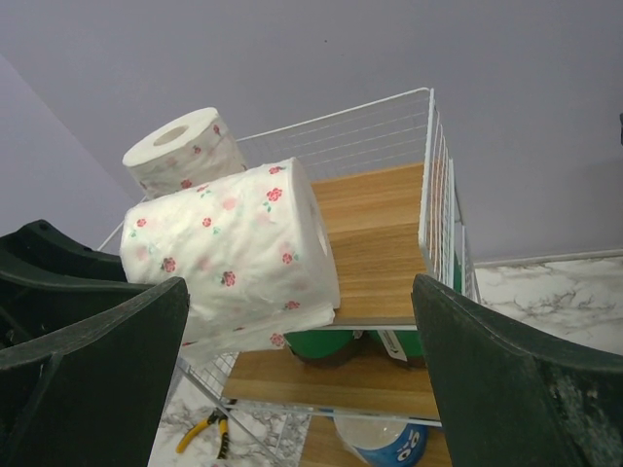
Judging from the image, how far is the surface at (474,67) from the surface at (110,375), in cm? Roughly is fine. My estimate is 59 centimeters.
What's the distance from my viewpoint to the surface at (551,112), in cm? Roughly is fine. About 55 centimeters.
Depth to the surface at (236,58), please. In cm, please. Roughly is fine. The camera is 61 centimeters from the surface at (236,58).
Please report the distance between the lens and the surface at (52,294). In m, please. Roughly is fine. The surface at (52,294) sits about 0.21 meters away.
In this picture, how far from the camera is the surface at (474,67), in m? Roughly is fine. Close to 0.54 meters.
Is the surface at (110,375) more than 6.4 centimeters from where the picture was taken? Yes
